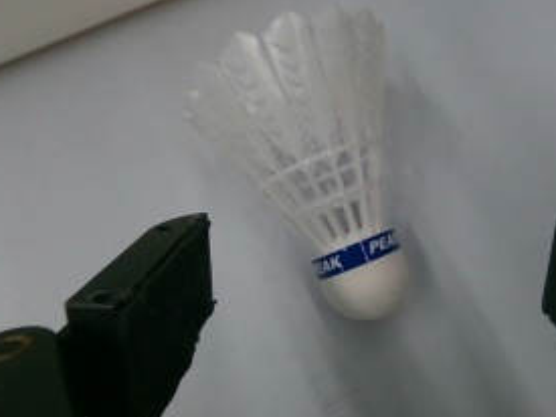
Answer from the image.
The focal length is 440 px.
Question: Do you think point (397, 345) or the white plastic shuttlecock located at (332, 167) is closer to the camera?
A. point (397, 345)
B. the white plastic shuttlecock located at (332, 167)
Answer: B

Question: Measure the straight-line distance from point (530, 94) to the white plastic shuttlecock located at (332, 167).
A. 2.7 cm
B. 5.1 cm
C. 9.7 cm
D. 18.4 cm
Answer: C

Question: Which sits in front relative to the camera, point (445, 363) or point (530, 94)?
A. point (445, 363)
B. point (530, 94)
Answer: A

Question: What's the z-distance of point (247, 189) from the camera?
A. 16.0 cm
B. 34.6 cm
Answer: A

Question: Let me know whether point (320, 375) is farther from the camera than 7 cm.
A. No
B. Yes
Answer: B

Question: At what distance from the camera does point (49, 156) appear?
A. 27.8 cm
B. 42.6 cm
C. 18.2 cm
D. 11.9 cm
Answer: C

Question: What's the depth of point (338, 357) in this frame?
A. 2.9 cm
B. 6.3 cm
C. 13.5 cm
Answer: C

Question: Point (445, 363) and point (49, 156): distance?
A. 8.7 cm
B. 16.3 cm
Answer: B

